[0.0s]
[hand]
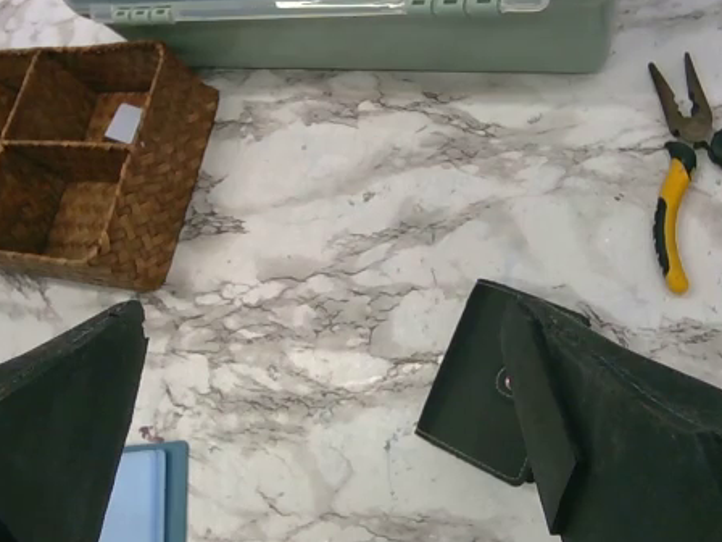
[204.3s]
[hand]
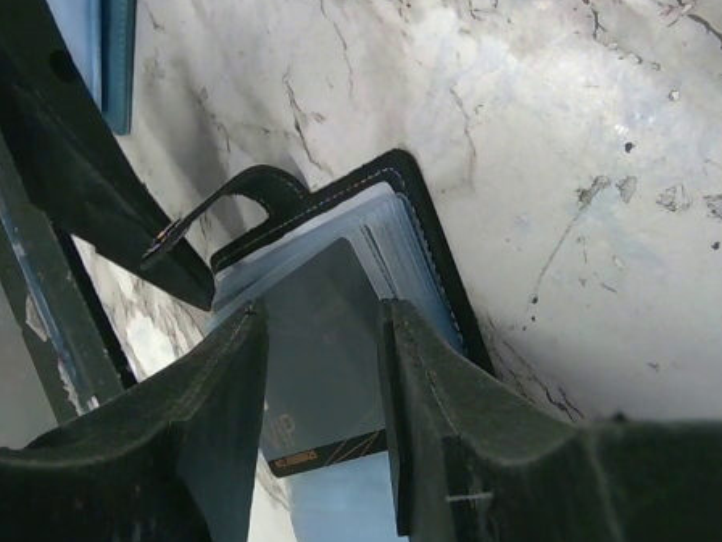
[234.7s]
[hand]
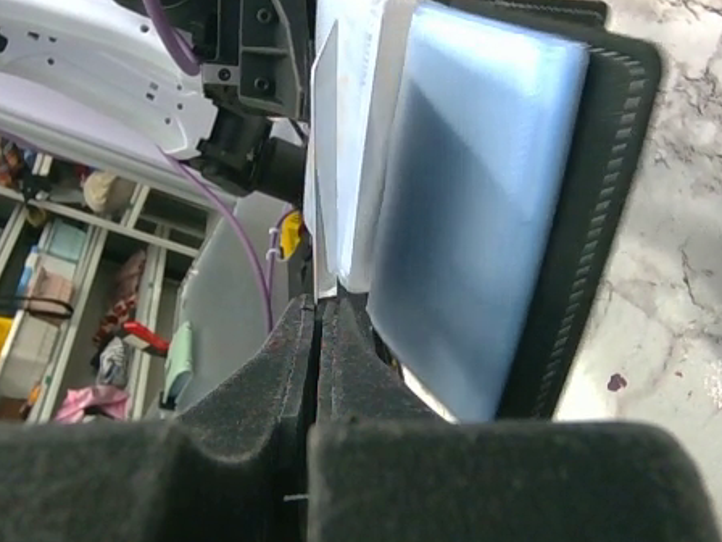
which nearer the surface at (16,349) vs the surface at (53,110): the surface at (53,110)
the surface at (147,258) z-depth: 119.6 in
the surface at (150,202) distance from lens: 116.4 in
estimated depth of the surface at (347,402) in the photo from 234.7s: 3.4 in
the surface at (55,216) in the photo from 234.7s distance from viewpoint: 107.7 in
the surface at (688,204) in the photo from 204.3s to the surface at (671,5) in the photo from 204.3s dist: 1.4 in
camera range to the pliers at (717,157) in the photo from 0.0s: 14.9 in
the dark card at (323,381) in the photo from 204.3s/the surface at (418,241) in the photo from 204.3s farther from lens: the dark card at (323,381) in the photo from 204.3s
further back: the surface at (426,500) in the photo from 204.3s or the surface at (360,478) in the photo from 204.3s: the surface at (360,478) in the photo from 204.3s
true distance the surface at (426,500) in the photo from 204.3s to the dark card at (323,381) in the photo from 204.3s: 3.8 in
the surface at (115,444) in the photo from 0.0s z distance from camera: 5.2 in
